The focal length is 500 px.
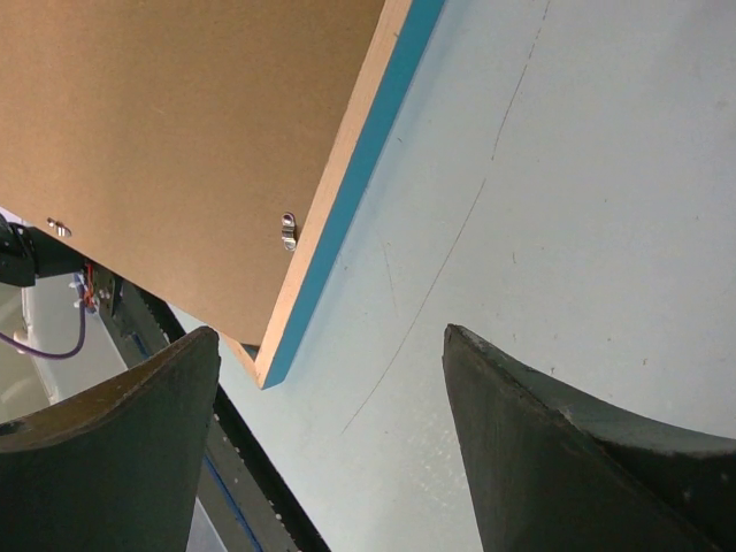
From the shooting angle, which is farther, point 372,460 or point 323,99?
point 372,460

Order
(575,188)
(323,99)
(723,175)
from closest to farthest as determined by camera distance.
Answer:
(723,175) → (575,188) → (323,99)

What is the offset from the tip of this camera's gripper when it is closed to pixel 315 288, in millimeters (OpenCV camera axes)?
(-21, -10, 153)

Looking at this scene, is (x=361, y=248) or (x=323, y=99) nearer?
(x=323, y=99)

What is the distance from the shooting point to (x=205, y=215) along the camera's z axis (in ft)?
0.99

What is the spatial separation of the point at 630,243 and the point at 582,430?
0.13 metres

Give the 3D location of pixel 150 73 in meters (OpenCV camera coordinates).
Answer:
(-0.122, -0.114, 0.268)

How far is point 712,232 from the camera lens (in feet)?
0.55

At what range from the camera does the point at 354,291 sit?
288 mm

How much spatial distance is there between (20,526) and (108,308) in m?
0.58

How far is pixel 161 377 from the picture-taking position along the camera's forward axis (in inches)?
3.82

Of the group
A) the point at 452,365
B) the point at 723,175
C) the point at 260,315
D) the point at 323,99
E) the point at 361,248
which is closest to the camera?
the point at 452,365

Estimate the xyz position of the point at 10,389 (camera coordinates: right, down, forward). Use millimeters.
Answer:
(-1863, 591, 2425)

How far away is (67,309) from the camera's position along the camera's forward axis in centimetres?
71.8

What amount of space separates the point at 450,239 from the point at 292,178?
3.71 inches

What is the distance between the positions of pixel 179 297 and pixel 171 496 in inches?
10.30

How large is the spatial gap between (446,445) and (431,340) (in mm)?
56

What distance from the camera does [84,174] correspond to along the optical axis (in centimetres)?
31.8

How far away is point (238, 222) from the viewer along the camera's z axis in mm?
296

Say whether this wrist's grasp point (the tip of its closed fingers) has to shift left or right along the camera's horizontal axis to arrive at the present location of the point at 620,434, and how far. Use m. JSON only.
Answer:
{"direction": "right", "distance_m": 0.047}

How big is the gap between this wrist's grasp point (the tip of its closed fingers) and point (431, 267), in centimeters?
10.9

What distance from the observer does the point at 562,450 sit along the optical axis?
2.94 inches

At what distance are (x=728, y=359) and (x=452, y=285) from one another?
10.7 cm

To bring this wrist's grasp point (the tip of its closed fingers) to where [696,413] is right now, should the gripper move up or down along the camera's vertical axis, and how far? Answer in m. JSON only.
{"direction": "down", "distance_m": 0.030}

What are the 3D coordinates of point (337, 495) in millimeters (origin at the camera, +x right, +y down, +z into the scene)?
(-21, 150, 336)

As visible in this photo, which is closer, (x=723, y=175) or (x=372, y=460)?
(x=723, y=175)

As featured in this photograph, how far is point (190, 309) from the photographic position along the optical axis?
1.138 feet
